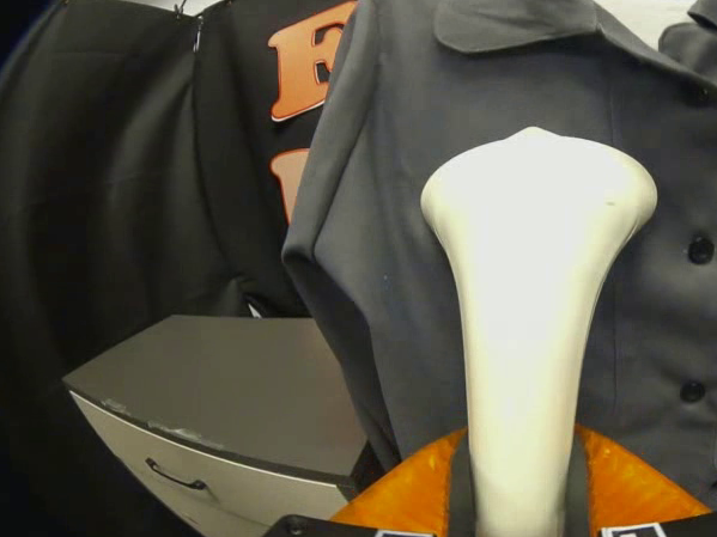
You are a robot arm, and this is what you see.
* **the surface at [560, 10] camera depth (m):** 0.148
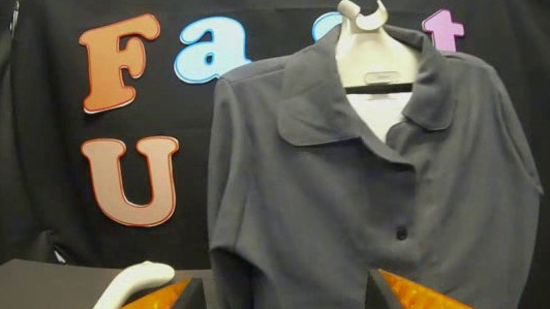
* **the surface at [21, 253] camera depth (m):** 0.938
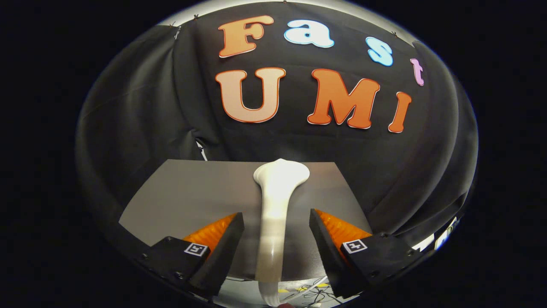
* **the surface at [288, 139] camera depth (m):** 0.777
